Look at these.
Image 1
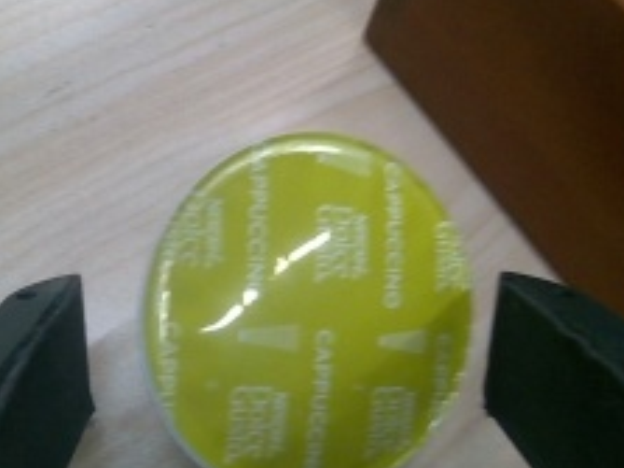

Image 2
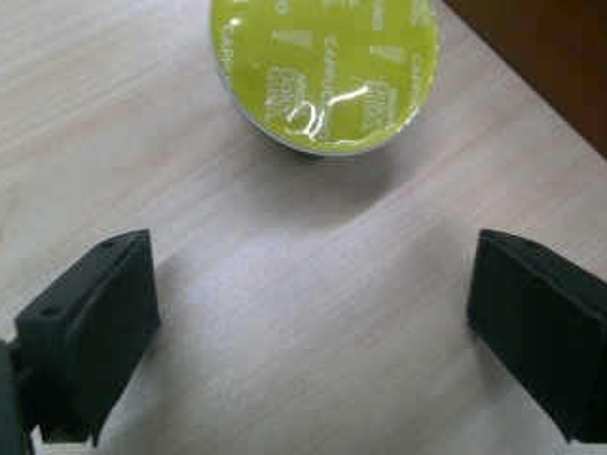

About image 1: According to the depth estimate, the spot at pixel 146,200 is 13 cm from the camera.
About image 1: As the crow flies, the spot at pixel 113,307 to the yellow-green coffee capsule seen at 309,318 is 5 cm.
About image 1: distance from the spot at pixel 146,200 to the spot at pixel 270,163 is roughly 5 cm
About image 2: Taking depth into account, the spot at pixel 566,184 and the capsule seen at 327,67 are 8 cm apart.
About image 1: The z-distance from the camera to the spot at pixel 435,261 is 9 cm.
